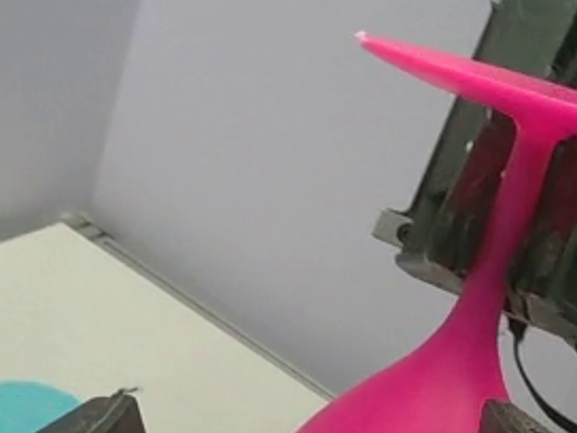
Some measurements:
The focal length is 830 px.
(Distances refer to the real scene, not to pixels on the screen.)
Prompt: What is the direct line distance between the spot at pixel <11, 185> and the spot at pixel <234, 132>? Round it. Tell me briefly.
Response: Roughly 29 cm in a straight line.

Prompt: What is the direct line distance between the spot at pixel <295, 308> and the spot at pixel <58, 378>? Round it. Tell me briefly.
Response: Roughly 32 cm in a straight line.

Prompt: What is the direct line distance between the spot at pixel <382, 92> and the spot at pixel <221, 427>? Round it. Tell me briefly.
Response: Roughly 41 cm in a straight line.

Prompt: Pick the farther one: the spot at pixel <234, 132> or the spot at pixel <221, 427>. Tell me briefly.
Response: The spot at pixel <234, 132> is more distant.

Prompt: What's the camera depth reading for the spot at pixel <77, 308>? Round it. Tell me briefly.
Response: It's about 98 cm away.

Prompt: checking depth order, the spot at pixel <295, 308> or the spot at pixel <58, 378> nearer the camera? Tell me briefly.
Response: The spot at pixel <58, 378> is closer to the camera.

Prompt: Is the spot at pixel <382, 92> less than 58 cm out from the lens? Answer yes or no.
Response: No.

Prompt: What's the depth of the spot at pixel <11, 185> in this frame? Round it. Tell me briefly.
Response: 107 cm, roughly.

